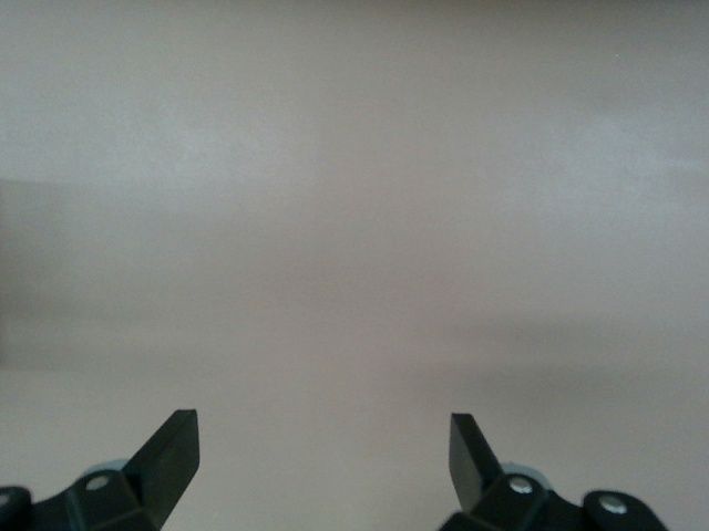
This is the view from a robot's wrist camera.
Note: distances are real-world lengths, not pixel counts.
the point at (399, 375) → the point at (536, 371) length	187 mm
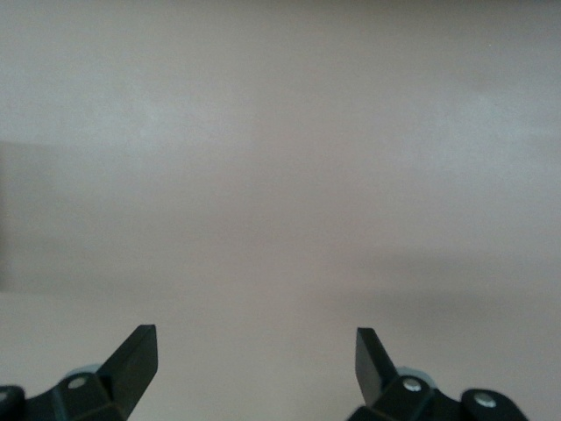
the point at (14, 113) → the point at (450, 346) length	837 mm
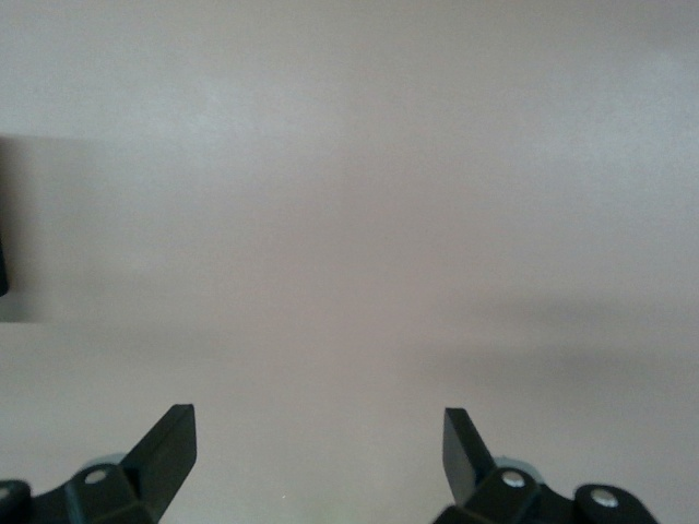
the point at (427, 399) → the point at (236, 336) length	275 mm
